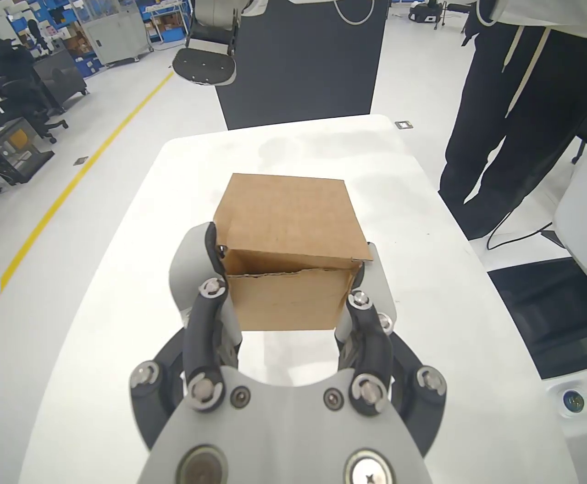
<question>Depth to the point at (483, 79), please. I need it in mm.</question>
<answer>600 mm</answer>
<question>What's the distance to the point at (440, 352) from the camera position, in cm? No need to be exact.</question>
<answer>24 cm</answer>
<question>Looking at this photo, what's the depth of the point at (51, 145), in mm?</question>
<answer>2310 mm</answer>
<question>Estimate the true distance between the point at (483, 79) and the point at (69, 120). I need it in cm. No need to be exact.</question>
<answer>427 cm</answer>
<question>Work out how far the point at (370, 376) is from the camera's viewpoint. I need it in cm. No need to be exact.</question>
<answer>6 cm</answer>
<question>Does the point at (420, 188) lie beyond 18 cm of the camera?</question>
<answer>yes</answer>
